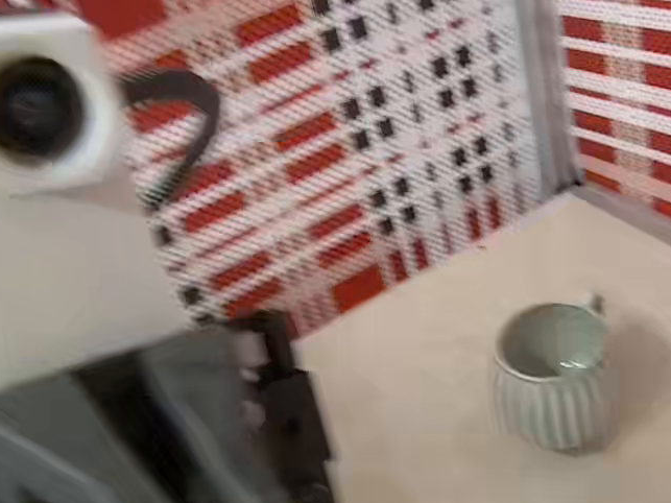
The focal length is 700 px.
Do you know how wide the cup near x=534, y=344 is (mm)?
82
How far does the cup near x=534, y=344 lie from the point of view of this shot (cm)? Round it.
56
